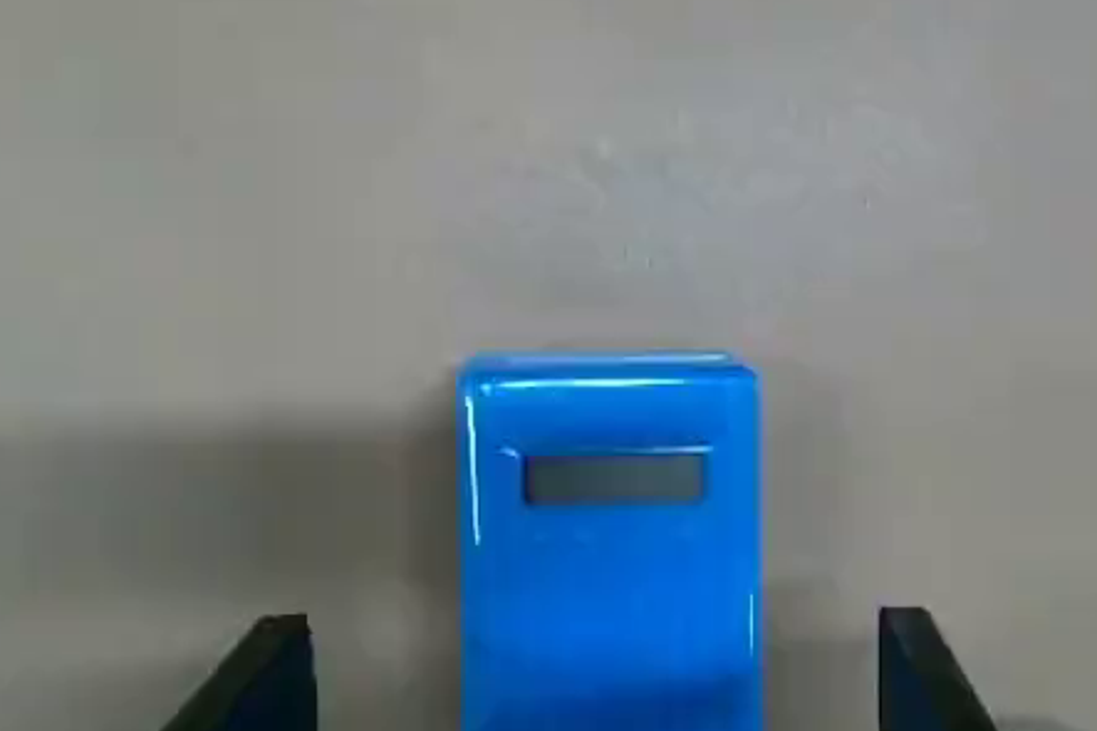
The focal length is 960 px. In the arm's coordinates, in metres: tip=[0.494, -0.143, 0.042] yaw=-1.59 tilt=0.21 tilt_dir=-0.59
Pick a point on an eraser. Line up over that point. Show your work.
Eraser: pixel (610, 600)
Going straight down, the gripper lands at: (603, 612)
Gap right in the image ≈ 0.001 m
Gap up in the image ≈ 0.002 m
Image right, in the arm's axes = (cos(yaw), sin(yaw)) = (cos(-1.59), sin(-1.59)) = (-0.019, -1.000)
Image up, in the arm's axes = (-sin(yaw), cos(yaw)) = (1.000, -0.019)
Move = gap right × image right + gap up × image up = 0.001 × (-0.019, -1.000) + 0.002 × (1.000, -0.019) = (0.002, -0.001) m
New position = tip + move = (0.494, -0.143) + (0.002, -0.001) = (0.496, -0.144) m
Distance to move = √(0.002² + (-0.001)²) = 0.002 m
Lined up already (within 0.02 m)? 0.002 < 0.02, so yes
